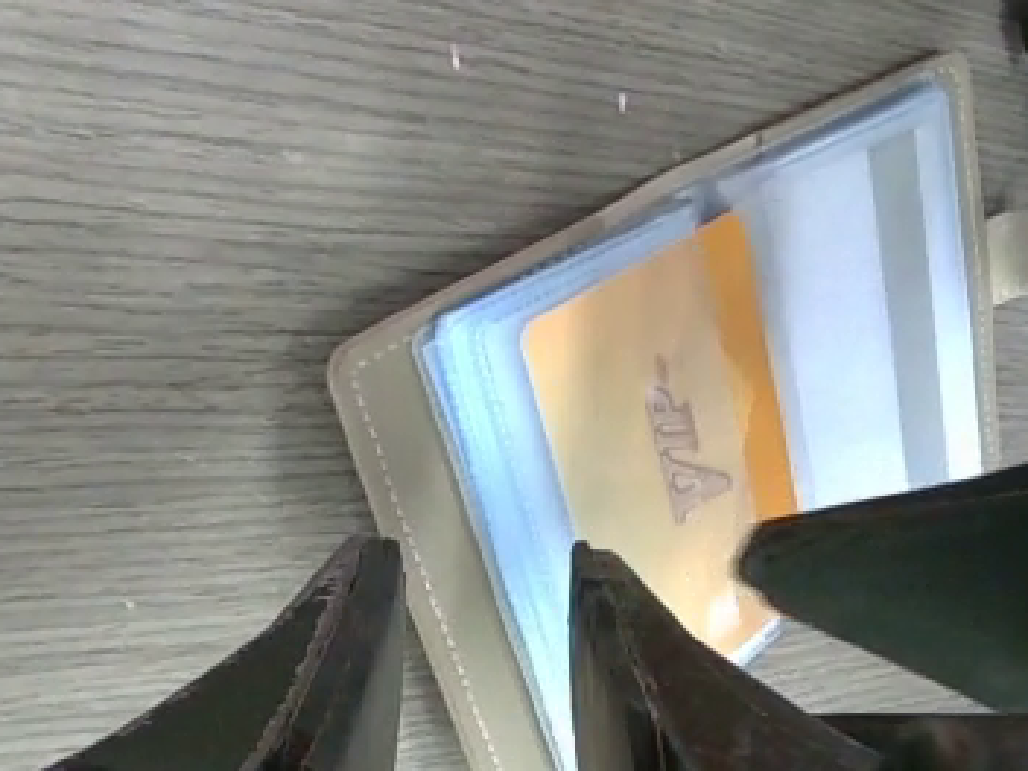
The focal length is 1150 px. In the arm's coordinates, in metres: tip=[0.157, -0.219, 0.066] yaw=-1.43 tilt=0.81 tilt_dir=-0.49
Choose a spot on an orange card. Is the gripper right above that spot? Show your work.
Orange card: at (652, 366)
Going straight down, the gripper lands at: (320, 480)
Gap right in the image ≈ 0.058 m
Gap up in the image ≈ 0.016 m
Image right, in the arm's axes = (cos(yaw), sin(yaw)) = (cos(-1.43), sin(-1.43)) = (0.140, -0.990)
Image up, in the arm's axes = (-sin(yaw), cos(yaw)) = (0.990, 0.140)
Move = gap right * image right + gap up * image up = 0.058 * (0.140, -0.990) + 0.016 * (0.990, 0.140) = (0.024, -0.055) m
Goal = tip + move = (0.157, -0.219) + (0.024, -0.055) = (0.181, -0.274) m
Length of the move = sqrt(0.024^2 + (-0.055)^2) = 0.060 m
Lined up (within 0.02 m)? 0.060 >= 0.02, so no
